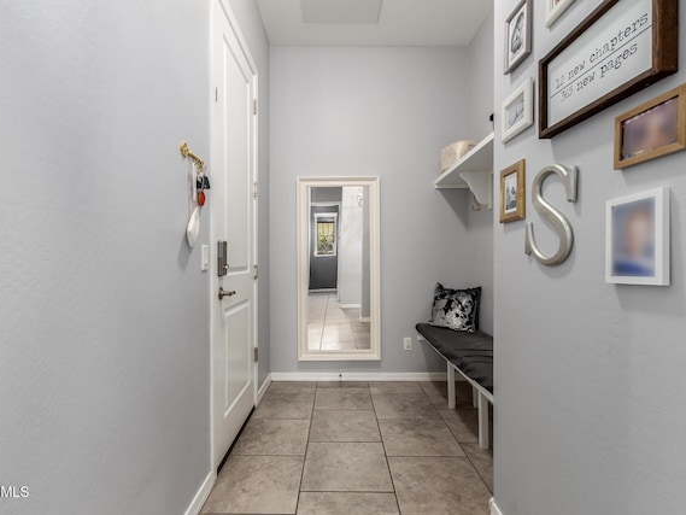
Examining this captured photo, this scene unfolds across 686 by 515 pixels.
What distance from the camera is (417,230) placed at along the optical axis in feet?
10.3

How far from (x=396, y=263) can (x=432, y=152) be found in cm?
102

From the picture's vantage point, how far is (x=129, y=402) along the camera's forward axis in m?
1.01

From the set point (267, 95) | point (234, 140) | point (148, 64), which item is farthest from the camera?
point (267, 95)

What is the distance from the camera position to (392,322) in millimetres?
3137

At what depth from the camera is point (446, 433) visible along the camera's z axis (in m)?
2.20

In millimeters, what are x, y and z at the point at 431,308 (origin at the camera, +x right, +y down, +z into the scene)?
(760, 440, 3129)

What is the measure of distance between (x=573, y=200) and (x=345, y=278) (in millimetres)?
2320

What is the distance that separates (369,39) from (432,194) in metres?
1.41

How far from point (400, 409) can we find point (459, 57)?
2952 mm

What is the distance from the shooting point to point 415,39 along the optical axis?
3031 mm

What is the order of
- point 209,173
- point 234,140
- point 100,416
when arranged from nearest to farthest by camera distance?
point 100,416, point 209,173, point 234,140

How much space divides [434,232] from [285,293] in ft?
4.66

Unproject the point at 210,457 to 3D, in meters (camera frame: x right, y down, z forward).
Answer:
(-0.62, 0.94, 1.64)

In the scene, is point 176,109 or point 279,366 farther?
point 279,366

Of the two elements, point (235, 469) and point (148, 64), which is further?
point (235, 469)

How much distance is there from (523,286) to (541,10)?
2.89ft

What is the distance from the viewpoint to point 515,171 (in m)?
1.30

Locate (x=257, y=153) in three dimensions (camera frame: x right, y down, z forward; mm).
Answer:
(-634, -764, 2597)

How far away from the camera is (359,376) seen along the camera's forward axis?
3130 millimetres

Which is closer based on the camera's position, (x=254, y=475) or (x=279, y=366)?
(x=254, y=475)

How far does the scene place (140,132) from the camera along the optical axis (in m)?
1.07

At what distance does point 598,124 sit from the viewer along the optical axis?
2.96 ft
